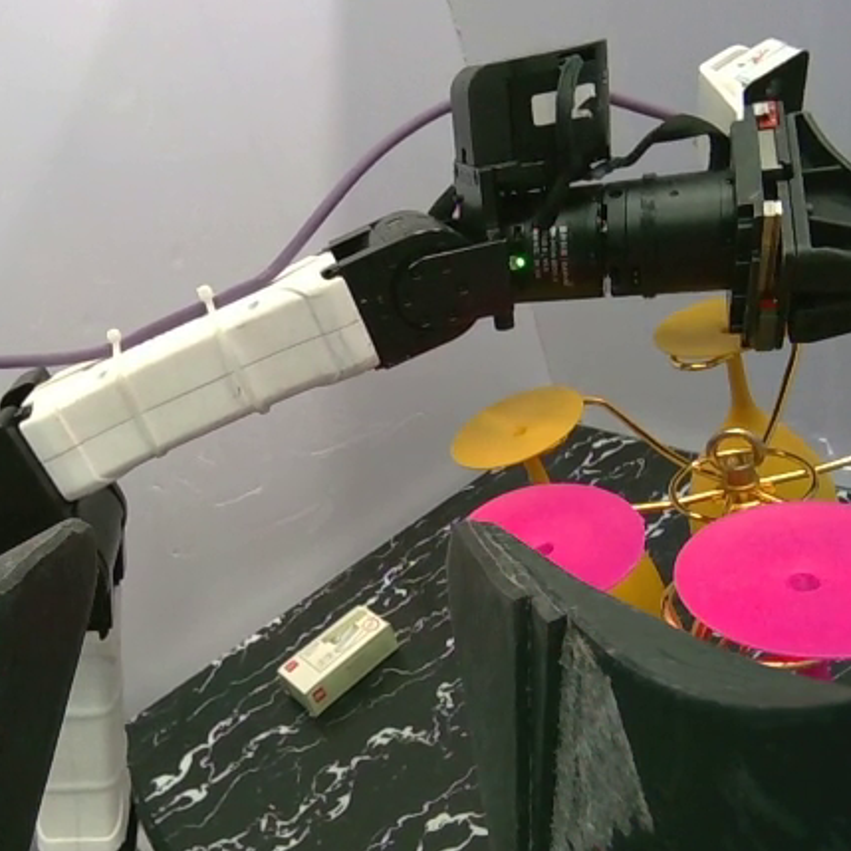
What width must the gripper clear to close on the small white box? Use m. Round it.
0.06 m
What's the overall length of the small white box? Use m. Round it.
0.12 m
